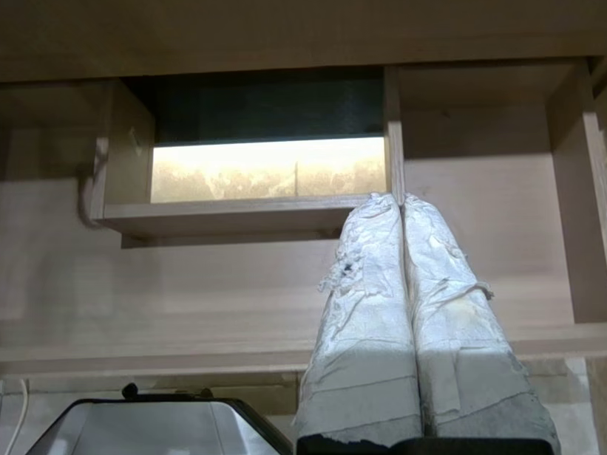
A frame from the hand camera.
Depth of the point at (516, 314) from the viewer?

Maybe 64 centimeters.

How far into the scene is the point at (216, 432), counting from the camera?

Approximately 66 centimeters.

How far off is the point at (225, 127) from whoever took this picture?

Its depth is about 81 centimeters.

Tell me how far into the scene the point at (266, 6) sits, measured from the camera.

48 centimeters, roughly.

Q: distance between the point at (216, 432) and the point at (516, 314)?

Somewhere around 44 centimeters.

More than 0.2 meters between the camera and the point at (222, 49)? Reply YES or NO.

YES.

